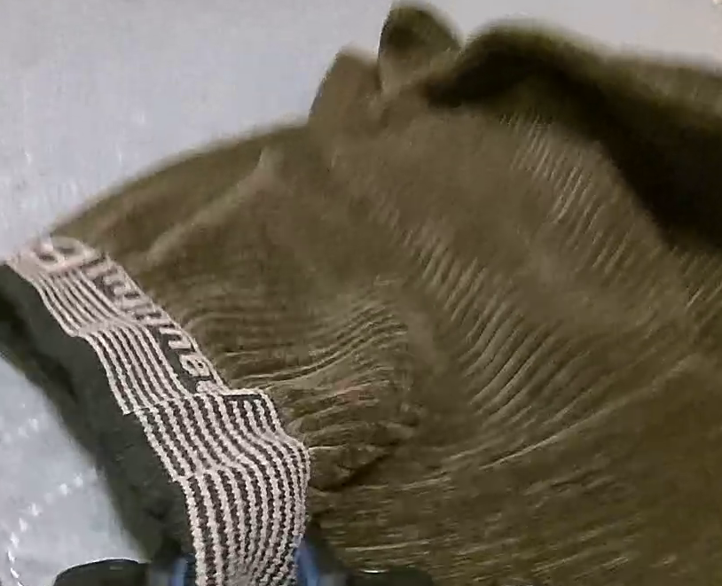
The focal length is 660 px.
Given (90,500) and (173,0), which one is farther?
(173,0)

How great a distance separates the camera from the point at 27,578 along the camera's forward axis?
0.192 meters

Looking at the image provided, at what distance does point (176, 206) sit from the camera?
278 millimetres

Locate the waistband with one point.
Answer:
(196,404)

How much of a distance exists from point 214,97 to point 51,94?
0.119 metres

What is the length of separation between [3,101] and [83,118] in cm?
7.0

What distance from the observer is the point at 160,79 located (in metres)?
0.462

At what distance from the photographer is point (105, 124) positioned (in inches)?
15.87

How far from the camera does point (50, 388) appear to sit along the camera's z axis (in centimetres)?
25.1

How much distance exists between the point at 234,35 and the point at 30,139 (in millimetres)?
230

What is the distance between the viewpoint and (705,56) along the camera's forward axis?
0.865 meters

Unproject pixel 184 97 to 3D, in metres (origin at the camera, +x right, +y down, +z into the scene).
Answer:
(-0.120, -0.141, 0.445)

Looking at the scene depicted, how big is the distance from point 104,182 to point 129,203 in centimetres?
10.0

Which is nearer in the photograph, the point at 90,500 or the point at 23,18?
the point at 90,500

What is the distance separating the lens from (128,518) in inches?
8.61

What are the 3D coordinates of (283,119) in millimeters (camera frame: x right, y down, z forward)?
(-51, -121, 444)

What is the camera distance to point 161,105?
1.417 feet
